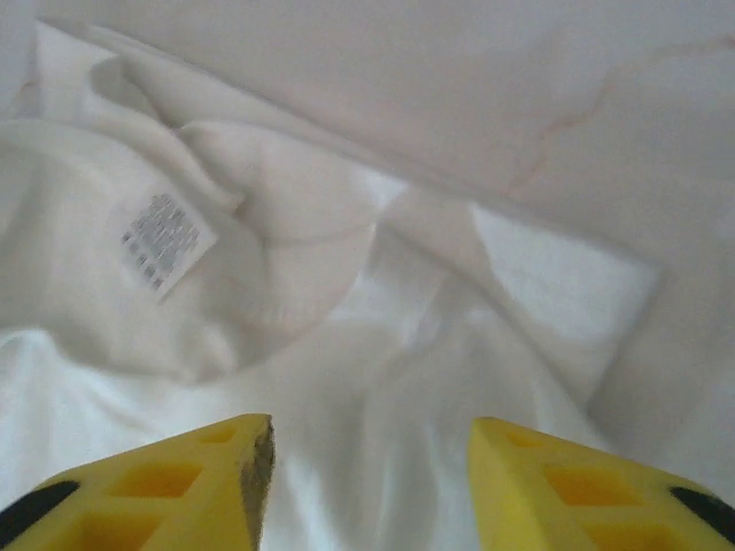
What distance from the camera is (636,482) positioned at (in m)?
0.065

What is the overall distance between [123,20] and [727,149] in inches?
8.00

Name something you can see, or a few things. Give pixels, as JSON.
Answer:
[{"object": "printed label", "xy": [167, 243]}]

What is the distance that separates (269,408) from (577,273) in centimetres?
10.0

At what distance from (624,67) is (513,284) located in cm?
6.2

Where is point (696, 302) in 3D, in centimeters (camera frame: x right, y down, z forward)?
(8.3, 0.7, 11.2)

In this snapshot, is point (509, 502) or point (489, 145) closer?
point (509, 502)

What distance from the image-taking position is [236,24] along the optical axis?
15.4cm

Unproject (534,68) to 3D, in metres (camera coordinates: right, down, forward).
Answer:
(0.046, -0.056, 0.121)

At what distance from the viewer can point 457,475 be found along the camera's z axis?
0.134 m

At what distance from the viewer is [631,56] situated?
113mm

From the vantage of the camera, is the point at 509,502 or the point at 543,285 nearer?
the point at 509,502

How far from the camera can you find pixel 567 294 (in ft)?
0.402

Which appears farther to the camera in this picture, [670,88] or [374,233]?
[374,233]

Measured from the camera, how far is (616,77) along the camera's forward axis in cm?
11.4

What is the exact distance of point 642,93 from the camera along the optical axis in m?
0.112

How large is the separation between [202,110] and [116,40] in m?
0.052

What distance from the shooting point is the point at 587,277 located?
0.121m
